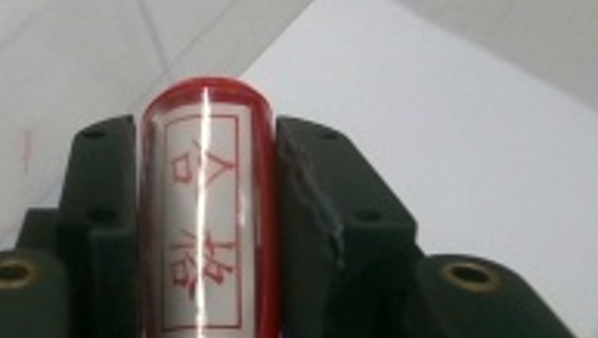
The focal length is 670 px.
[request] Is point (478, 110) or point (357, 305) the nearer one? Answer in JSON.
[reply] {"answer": "point (357, 305)"}
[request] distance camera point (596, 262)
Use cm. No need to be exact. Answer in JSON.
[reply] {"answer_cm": 25}
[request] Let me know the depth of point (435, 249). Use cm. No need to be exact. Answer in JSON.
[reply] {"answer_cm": 24}
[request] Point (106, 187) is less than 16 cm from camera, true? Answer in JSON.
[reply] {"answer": true}
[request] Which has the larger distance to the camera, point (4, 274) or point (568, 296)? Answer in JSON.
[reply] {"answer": "point (568, 296)"}
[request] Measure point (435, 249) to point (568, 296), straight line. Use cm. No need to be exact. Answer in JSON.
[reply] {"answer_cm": 4}
